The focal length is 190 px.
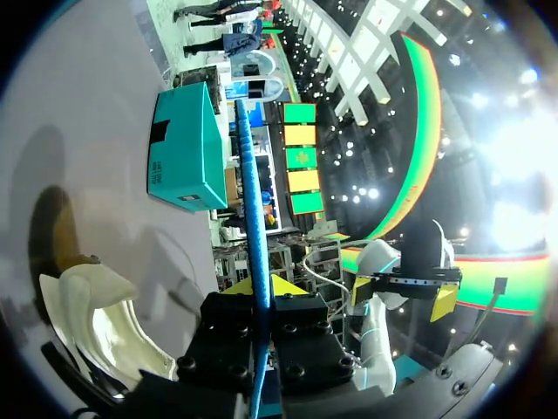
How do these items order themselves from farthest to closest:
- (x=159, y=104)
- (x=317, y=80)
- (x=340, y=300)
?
1. (x=317, y=80)
2. (x=340, y=300)
3. (x=159, y=104)

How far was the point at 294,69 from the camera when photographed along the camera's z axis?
6.798m

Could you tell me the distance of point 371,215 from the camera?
5171 mm

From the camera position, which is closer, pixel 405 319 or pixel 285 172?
pixel 405 319

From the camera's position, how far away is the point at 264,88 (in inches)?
216.92

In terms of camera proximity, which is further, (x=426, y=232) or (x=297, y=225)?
(x=297, y=225)

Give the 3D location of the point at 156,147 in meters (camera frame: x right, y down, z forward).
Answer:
(-0.273, -0.143, 0.354)

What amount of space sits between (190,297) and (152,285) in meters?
0.230

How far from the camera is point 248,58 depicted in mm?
4598

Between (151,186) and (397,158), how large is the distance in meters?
5.219

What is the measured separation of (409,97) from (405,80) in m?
0.464

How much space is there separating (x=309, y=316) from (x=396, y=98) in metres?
5.429

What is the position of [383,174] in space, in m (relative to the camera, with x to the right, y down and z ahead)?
(3.172, -0.999, 4.560)

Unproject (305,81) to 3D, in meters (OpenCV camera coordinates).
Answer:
(1.508, -5.841, 6.926)

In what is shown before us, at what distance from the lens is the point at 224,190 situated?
72.4 centimetres

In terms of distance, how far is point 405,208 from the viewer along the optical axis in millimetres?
3708

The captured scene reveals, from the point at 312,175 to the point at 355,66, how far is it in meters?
4.567

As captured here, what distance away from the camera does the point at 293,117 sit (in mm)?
6715

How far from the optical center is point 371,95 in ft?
13.858

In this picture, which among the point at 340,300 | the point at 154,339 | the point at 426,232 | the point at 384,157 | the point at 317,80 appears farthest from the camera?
the point at 317,80

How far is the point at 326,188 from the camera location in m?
7.208

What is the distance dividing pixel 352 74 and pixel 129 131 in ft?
21.077

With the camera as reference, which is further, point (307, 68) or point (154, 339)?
point (307, 68)
